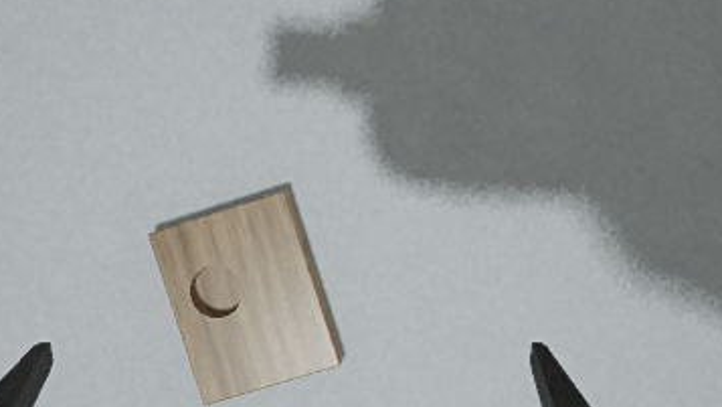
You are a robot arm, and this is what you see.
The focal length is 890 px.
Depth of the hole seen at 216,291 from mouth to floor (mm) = 6
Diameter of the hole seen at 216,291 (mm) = 18
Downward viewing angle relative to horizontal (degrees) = 83
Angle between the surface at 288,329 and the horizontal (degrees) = 0
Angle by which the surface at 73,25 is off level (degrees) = 0
